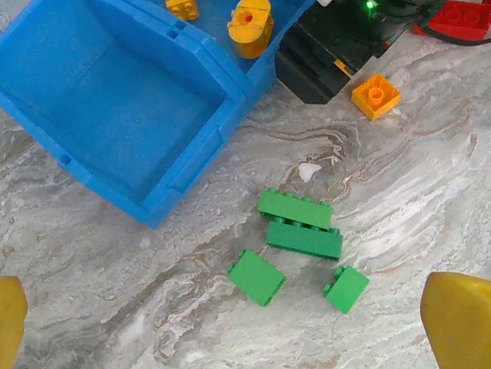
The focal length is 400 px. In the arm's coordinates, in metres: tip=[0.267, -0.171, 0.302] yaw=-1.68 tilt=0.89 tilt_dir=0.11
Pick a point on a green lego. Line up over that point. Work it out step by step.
Green lego: pixel (252, 274)
Spot straight below the gripper: (306, 316)
Gap right in the image ≈ -0.040 m
Gap up in the image ≈ 0.033 m
Image right, in the arm's axes = (cos(yaw), sin(yaw)) = (cos(-1.68), sin(-1.68)) = (-0.109, -0.994)
Image up, in the arm's axes = (-sin(yaw), cos(yaw)) = (0.994, -0.109)
Move = gap right × image right + gap up × image up = -0.040 × (-0.109, -0.994) + 0.033 × (0.994, -0.109) = (0.037, 0.036) m
Target = tip + move = (0.267, -0.171) + (0.037, 0.036) = (0.304, -0.135) m
Distance to move = √(0.037² + 0.036²) = 0.052 m
Lined up before moving (within 0.02 m)? 0.052 ≥ 0.02, so no
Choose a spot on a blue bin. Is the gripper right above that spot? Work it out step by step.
Blue bin: pixel (135, 93)
Spot straight below the gripper: (306, 316)
Gap right in the image ≈ -0.177 m
Gap up in the image ≈ 0.245 m
Image right, in the arm's axes = (cos(yaw), sin(yaw)) = (cos(-1.68), sin(-1.68)) = (-0.109, -0.994)
Image up, in the arm's axes = (-sin(yaw), cos(yaw)) = (0.994, -0.109)
Move = gap right × image right + gap up × image up = -0.177 × (-0.109, -0.994) + 0.245 × (0.994, -0.109) = (0.263, 0.149) m
Target = tip + move = (0.267, -0.171) + (0.263, 0.149) = (0.530, -0.022) m
Distance to move = √(0.263² + 0.149²) = 0.302 m
Lined up (within 0.02 m)? 0.302 ≥ 0.02, so no
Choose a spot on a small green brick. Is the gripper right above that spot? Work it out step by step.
Small green brick: pixel (319, 242)
Spot straight below the gripper: (306, 316)
Gap right in the image ≈ 0.018 m
Gap up in the image ≈ 0.057 m
Image right, in the arm's axes = (cos(yaw), sin(yaw)) = (cos(-1.68), sin(-1.68)) = (-0.109, -0.994)
Image up, in the arm's axes = (-sin(yaw), cos(yaw)) = (0.994, -0.109)
Move = gap right × image right + gap up × image up = 0.018 × (-0.109, -0.994) + 0.057 × (0.994, -0.109) = (0.055, -0.024) m
Target = tip + move = (0.267, -0.171) + (0.055, -0.024) = (0.322, -0.195) m
Distance to move = √(0.055² + (-0.024)²) = 0.060 m
Lined up (within 0.02 m)? 0.060 ≥ 0.02, so no
